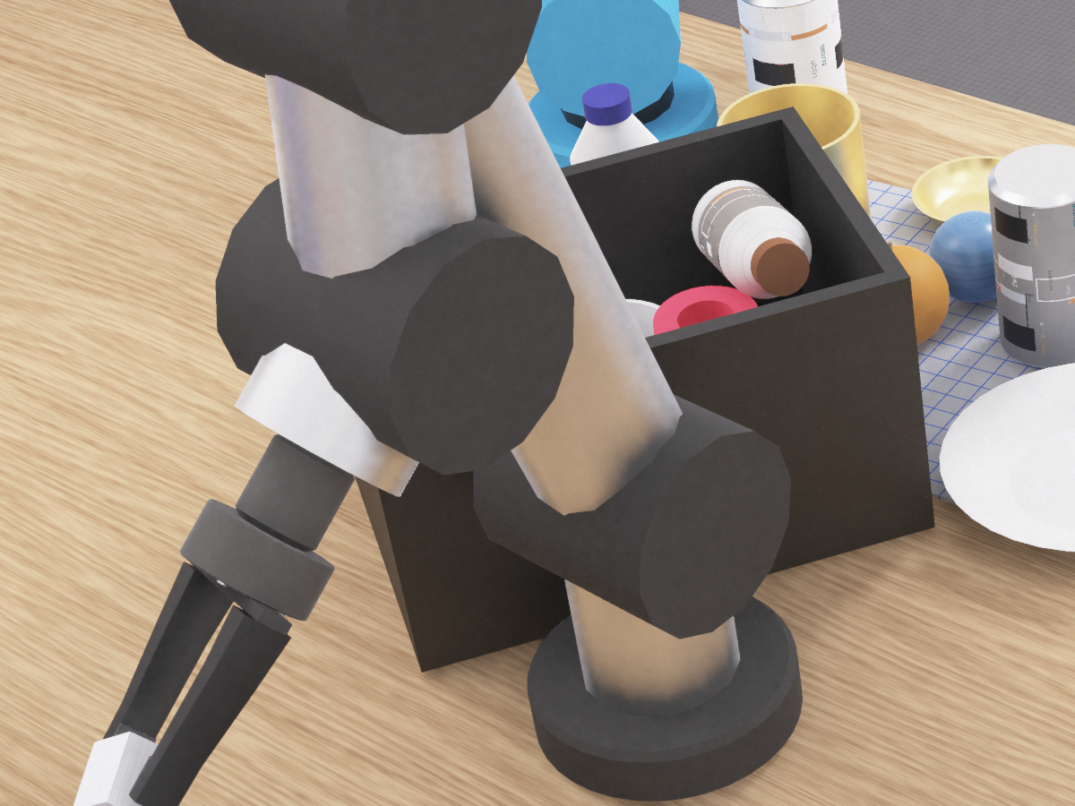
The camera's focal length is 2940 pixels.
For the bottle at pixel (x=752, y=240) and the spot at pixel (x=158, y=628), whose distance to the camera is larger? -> bottle at pixel (x=752, y=240)
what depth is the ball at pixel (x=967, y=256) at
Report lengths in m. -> 1.79
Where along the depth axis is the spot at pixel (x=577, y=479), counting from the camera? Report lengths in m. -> 1.41
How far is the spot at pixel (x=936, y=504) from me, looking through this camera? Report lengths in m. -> 1.68
